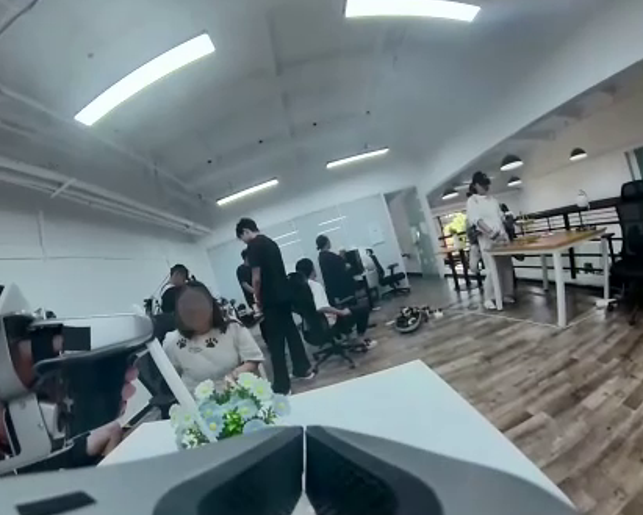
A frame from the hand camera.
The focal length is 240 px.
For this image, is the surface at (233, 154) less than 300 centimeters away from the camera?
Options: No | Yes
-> No
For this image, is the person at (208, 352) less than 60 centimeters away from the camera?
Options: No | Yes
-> No
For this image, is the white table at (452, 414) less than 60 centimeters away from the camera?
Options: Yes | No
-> Yes
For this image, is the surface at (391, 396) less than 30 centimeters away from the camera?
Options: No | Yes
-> No
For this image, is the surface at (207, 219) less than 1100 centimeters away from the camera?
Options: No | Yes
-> Yes
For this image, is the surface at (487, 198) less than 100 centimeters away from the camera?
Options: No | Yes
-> No
